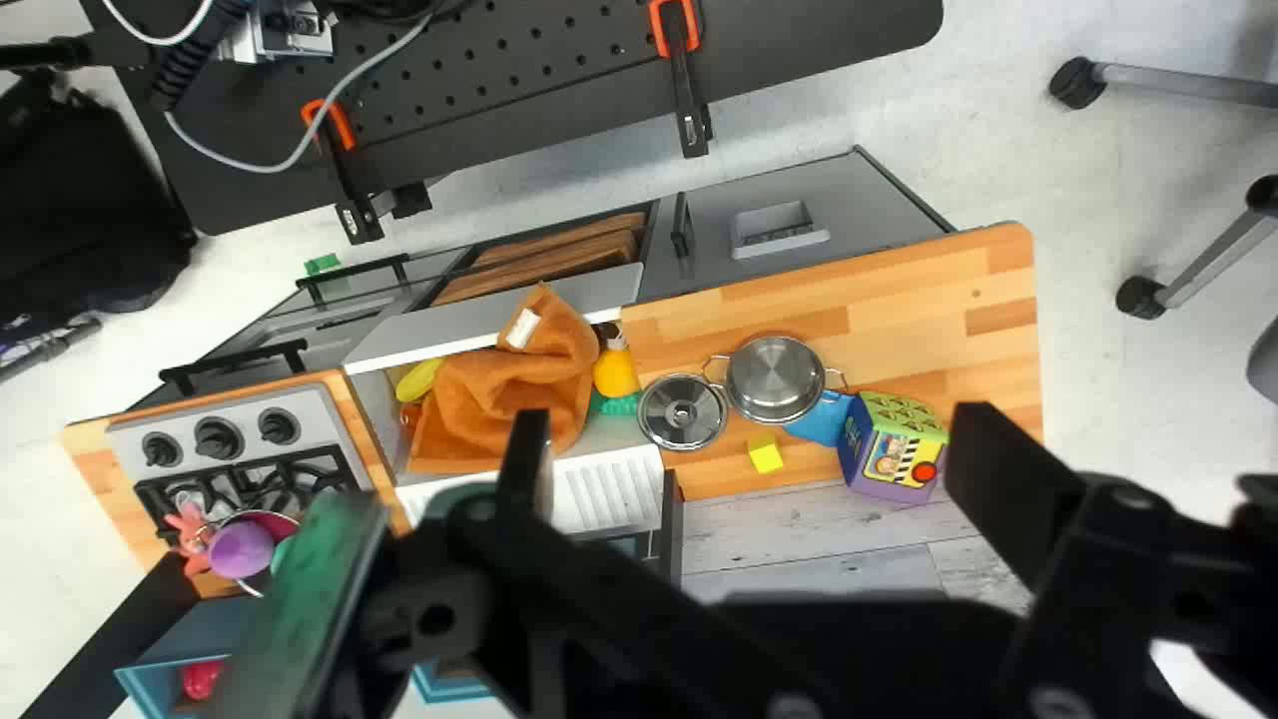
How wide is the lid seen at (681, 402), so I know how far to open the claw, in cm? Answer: 8.8 cm
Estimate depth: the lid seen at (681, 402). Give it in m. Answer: 0.787 m
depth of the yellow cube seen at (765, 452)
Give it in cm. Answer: 77.5 cm
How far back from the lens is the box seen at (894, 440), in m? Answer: 0.694 m
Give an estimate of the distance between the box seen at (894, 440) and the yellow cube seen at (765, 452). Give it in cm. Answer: 13.7 cm
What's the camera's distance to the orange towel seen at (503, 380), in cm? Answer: 79.7 cm
